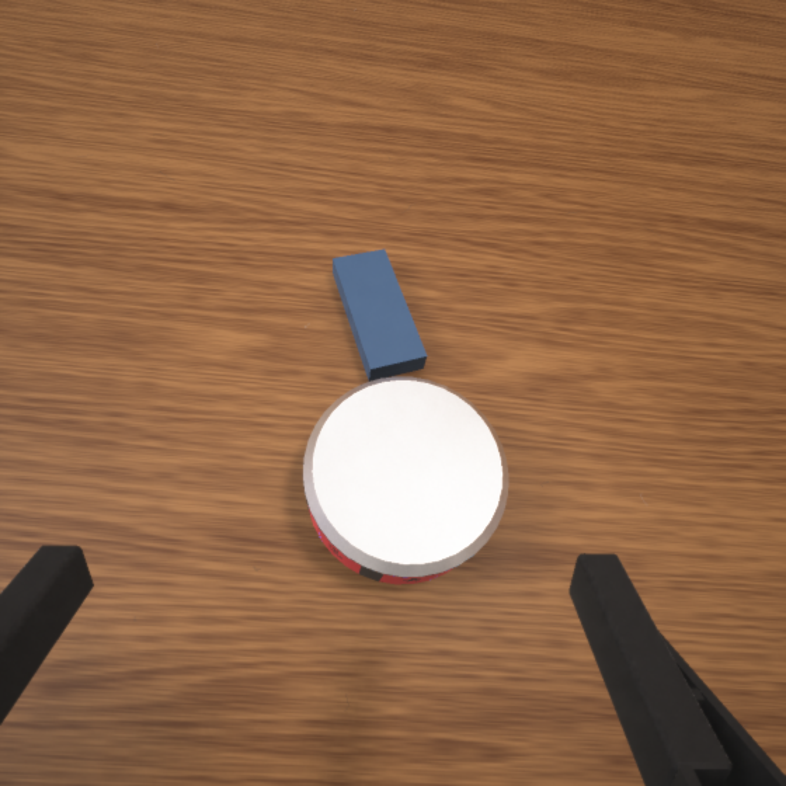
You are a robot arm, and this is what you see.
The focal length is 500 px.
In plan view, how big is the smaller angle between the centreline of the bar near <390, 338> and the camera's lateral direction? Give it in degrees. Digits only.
72
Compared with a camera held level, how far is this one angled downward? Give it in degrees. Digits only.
63
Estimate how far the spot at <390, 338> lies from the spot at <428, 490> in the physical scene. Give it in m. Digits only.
0.088
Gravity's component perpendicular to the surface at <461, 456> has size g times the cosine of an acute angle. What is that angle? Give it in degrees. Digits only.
0
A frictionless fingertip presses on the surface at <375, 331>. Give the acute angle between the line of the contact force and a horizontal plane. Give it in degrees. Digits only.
90
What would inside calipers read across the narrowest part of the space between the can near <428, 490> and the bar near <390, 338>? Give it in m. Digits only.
0.015
